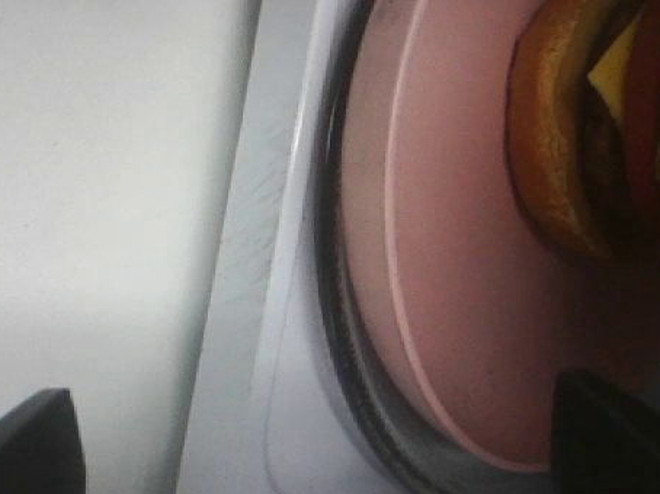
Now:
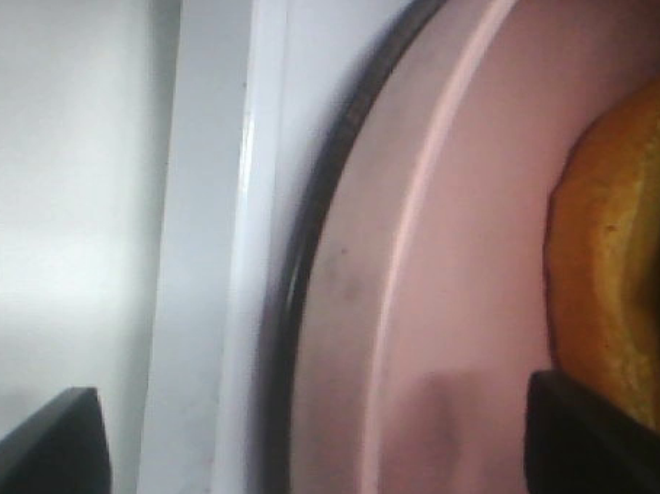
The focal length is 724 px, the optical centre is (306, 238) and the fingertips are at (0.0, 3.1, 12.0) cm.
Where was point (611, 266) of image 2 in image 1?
[549, 74]
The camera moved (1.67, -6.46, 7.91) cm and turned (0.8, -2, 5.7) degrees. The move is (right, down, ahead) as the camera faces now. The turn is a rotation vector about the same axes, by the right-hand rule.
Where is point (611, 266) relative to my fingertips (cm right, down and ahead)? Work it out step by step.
In image 1: (549, 74)
Lens distortion: small
With the camera's turn undone = (549, 74) rotated by (-0.8, 2, -5.7) degrees = (559, 58)
Shift in y = 58 - 266 = -208 px
Pixels from centre = 58 - 238 = -180 px
Depth = (focal length × move down - pixels from centre × move ahead) / shift = (724 × (-6.46) - (-180) × 7.91) / (-208) = (-4677.04 - (-1423.8)) / (-208) = -3253.24 / (-208) = 15.6 cm
Right of the camera = (x - centre x) × depth / focal length = (611 - 306) × 15.6 / 724 = 6.6 cm
Down from the camera = (y - centre y) × depth / focal length = (266 - 238) × 15.6 / 724 = 0.6 cm
Offset = (right, down, depth) - fingertips = (6.6, 0.6, 15.6) - (0.0, 3.1, 12.0) = (6.6, -2.5, 3.6) cm
Between the fingers? no
